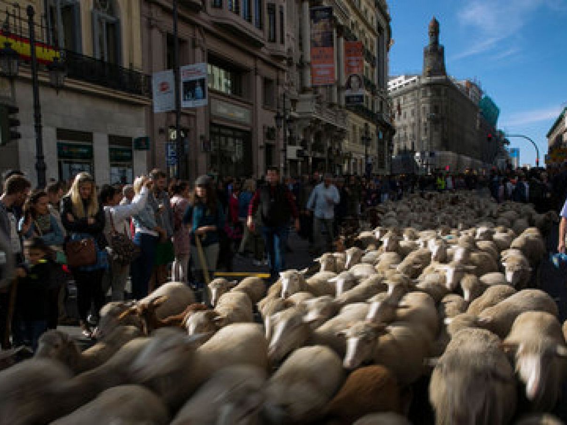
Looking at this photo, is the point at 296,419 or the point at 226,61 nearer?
the point at 296,419

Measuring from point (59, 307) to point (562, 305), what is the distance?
6.91 metres

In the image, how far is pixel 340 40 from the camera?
40924mm

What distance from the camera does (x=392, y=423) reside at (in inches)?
95.5

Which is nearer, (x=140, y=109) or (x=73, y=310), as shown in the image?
(x=73, y=310)

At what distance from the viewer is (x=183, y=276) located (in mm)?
6905

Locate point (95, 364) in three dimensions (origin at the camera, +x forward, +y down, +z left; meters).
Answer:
(3.51, 1.24, 1.53)

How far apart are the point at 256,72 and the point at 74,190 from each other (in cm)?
2353

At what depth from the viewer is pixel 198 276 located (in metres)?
7.09

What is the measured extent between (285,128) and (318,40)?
26.9 feet

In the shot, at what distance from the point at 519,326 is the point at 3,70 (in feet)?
34.0

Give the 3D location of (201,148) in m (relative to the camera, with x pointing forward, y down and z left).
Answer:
(21.16, -3.13, 4.01)

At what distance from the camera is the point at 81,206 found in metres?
4.88

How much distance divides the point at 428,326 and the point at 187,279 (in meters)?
4.11

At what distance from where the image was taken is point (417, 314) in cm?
416

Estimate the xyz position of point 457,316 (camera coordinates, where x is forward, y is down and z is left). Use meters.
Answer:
(4.01, 0.95, -1.58)

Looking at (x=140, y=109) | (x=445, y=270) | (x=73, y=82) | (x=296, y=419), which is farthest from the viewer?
(x=140, y=109)

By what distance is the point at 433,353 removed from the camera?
3.79 metres

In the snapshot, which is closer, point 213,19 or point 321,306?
point 321,306

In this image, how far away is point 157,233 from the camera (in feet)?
19.4

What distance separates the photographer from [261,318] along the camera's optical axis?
5.58 m

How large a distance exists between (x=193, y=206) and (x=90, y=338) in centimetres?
243

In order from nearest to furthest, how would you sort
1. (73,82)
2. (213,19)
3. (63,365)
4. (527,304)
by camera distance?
(63,365)
(527,304)
(73,82)
(213,19)
